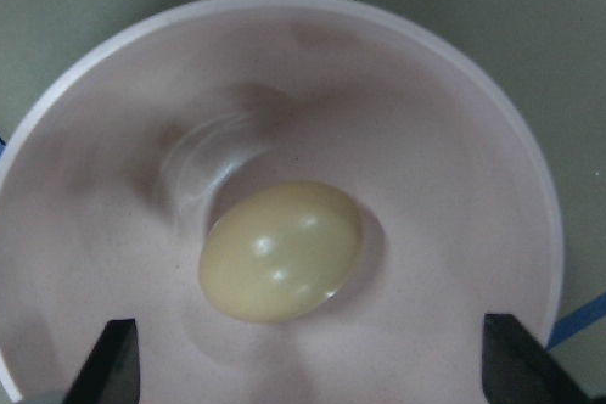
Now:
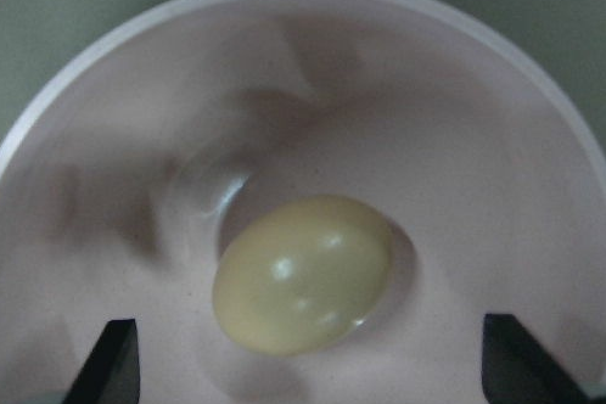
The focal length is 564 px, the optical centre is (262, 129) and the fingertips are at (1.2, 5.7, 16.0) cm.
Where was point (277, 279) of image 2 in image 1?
[257, 255]
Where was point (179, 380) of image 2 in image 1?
[166, 342]
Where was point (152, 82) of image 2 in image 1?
[149, 77]
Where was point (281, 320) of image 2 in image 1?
[259, 291]
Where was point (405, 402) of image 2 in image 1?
[370, 365]
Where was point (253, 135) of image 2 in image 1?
[240, 125]
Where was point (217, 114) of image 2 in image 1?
[207, 105]
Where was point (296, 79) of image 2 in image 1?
[279, 76]
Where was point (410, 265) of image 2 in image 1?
[379, 245]
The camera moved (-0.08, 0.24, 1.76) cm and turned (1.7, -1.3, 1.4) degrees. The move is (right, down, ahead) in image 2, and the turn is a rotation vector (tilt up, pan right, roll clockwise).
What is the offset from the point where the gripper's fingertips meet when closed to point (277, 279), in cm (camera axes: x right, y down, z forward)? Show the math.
Match in image 1: (257, 255)
Lens distortion: small
Without the rotation = (257, 255) rotated by (-1.7, 1.3, -1.4) degrees = (273, 273)
Shift in y = 273 - 279 = -6 px, too small to triangulate
Depth by eye ~ 16.1 cm
Right of the camera = (x - centre x) * depth / focal length = (277 - 262) * 16.1 / 564 = 0.4 cm
Down from the camera = (y - centre y) * depth / focal length = (279 - 129) * 16.1 / 564 = 4.3 cm
Offset = (right, down, depth) - fingertips = (0.4, 4.3, 16.1) - (1.2, 5.7, 16.0) = (-0.8, -1.4, 0.1) cm
If I closed now, would that point be between the fingertips? maybe
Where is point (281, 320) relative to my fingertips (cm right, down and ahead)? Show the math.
Match in image 1: (259, 291)
Lens distortion: small
Without the rotation = (259, 291) rotated by (-1.7, 1.3, -1.4) degrees = (276, 309)
Shift in y = 309 - 320 = -11 px
Pixels from centre = 309 - 129 = 180 px
Depth = (focal length * move down - pixels from centre * move ahead) / shift = (564 * 0.24 - 180 * 1.76) / (-11) = (135.36 - 316.8) / (-11) = -181.44 / (-11) = 16.5 cm
Right of the camera = (x - centre x) * depth / focal length = (281 - 262) * 16.5 / 564 = 0.6 cm
Down from the camera = (y - centre y) * depth / focal length = (320 - 129) * 16.5 / 564 = 5.6 cm
Offset = (right, down, depth) - fingertips = (0.6, 5.6, 16.5) - (1.2, 5.7, 16.0) = (-0.6, -0.1, 0.5) cm
If I closed now, would that point be between the fingertips? yes
